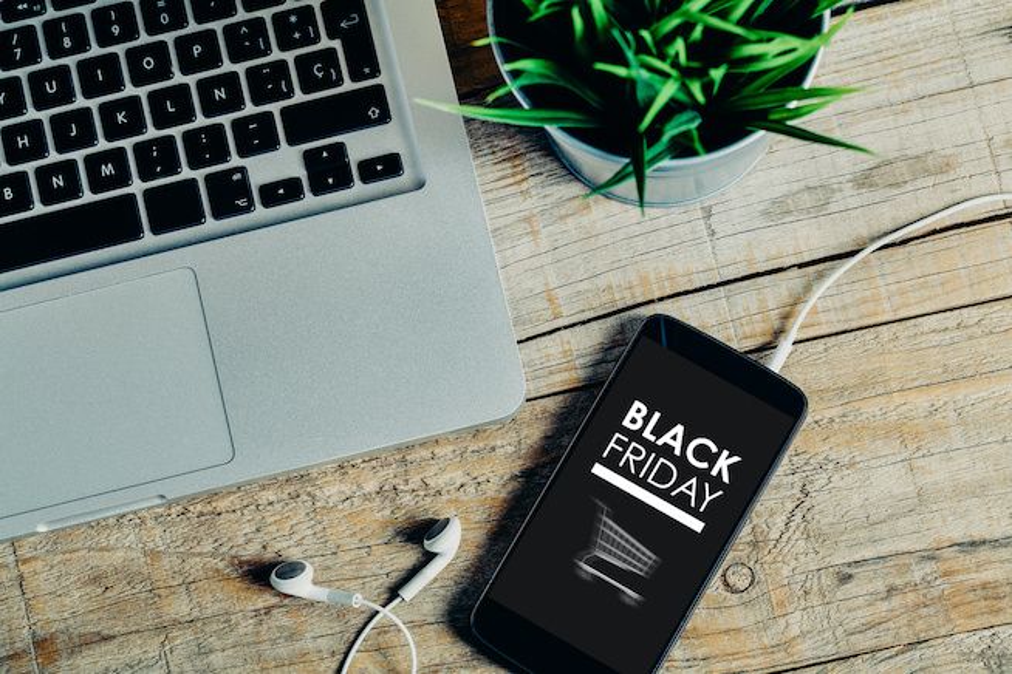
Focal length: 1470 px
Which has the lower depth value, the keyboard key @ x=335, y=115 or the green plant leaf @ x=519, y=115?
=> The nearer one is the green plant leaf.
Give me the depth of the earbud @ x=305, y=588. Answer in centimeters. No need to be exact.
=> It's roughly 59 cm from the lens.
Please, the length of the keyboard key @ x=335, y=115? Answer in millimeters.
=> 40 mm, roughly.
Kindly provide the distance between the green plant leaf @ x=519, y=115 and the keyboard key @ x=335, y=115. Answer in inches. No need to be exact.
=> 4 in
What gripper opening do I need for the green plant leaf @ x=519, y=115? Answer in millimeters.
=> roughly 6 mm
